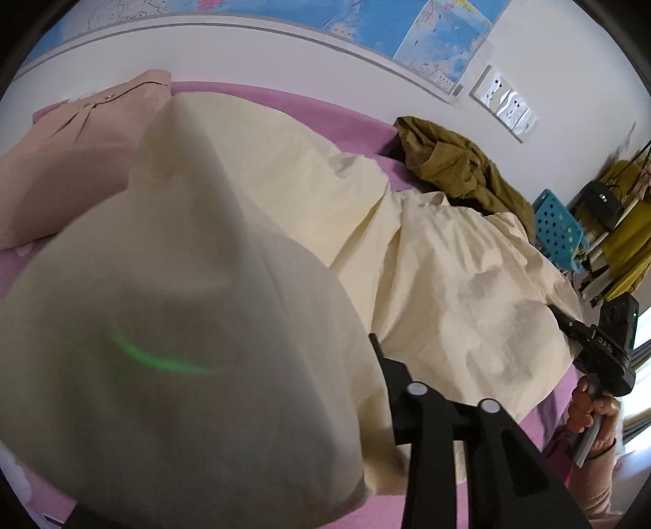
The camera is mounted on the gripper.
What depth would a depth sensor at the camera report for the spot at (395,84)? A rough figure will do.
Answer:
around 304 millimetres
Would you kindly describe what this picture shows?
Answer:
A large piece of cream fabric is being handled with black grippers above a purple-covered surface, with pink and olive cloth lying nearby and a map and power outlets on the white wall.
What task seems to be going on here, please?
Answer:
Someone seems to be using hand-held grippers to lift and spread out, or perhaps fold, a large cream cloth.
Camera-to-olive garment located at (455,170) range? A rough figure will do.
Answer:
around 316 millimetres
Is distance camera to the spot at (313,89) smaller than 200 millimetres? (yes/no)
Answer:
no
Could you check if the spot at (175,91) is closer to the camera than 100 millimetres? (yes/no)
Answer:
no
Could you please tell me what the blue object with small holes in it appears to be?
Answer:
It appears to be a blue plastic basket.
